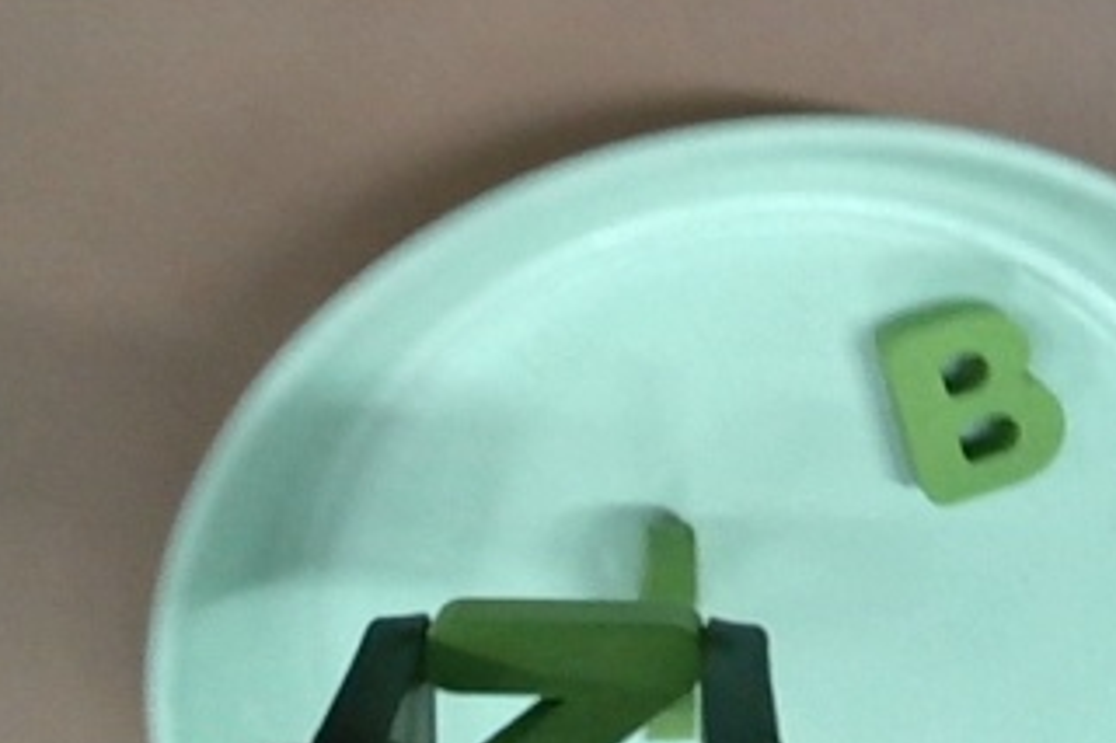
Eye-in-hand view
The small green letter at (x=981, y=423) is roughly 22 mm across.
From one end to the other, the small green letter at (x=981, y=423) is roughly 31 mm.
